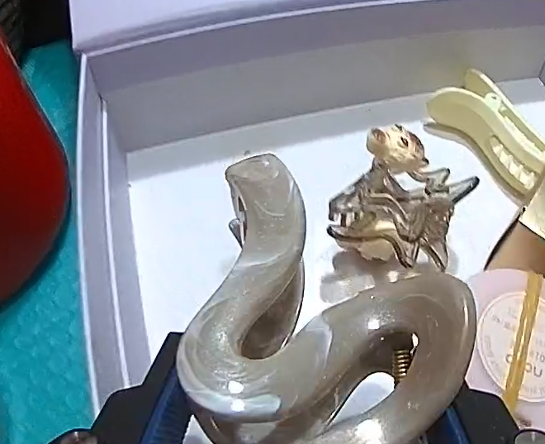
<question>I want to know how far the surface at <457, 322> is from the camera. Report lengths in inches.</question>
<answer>3.9</answer>
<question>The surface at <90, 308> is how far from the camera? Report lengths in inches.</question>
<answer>4.4</answer>
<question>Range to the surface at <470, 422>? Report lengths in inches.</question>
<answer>3.3</answer>
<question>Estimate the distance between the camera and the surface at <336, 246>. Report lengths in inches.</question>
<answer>7.2</answer>
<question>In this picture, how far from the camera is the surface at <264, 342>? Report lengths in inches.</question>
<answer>4.3</answer>
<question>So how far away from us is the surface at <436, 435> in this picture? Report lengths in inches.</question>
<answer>3.7</answer>
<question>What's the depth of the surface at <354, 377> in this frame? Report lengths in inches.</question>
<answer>4.0</answer>
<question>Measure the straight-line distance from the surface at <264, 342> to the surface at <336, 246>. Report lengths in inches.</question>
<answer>3.2</answer>
